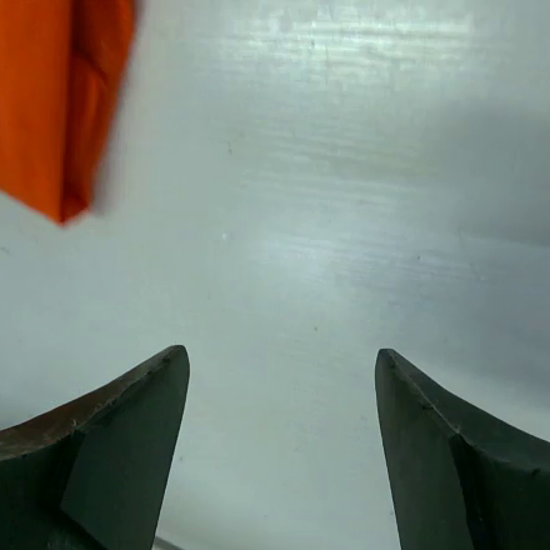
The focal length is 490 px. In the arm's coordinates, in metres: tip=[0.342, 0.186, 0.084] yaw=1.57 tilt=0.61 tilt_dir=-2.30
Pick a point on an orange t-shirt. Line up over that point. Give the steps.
Orange t-shirt: pixel (3, 86)
Where the gripper would land: (362, 274)
Gap right in the image ≈ -0.155 m
Gap up in the image ≈ 0.070 m
Image right, in the arm's axes = (cos(yaw), sin(yaw)) = (cos(1.57), sin(1.57)) = (0.001, 1.000)
Image up, in the arm's axes = (-sin(yaw), cos(yaw)) = (-1.000, 0.001)
Move = gap right * image right + gap up * image up = -0.155 * (0.001, 1.000) + 0.070 * (-1.000, 0.001) = (-0.070, -0.155) m
New position = tip + move = (0.342, 0.186) + (-0.070, -0.155) = (0.272, 0.031) m
Distance to move = sqrt((-0.070)^2 + (-0.155)^2) = 0.170 m
Already lined up (within 0.02 m)? 0.170 >= 0.02, so no
